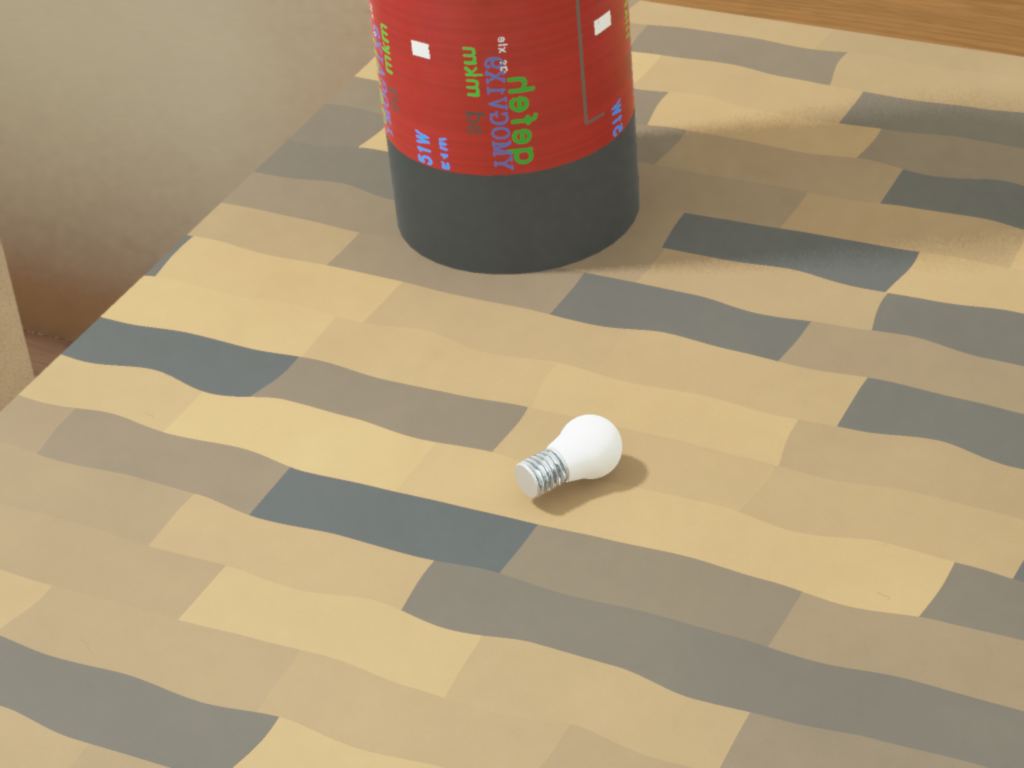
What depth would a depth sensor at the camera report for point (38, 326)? about 2.445 m
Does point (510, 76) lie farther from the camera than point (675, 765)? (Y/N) Y
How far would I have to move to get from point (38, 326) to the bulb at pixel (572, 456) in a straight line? about 1.797 m
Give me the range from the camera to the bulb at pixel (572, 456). about 0.721 m
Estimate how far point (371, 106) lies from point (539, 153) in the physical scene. about 0.150 m
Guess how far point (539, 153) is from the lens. about 0.804 m
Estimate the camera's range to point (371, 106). about 0.936 m
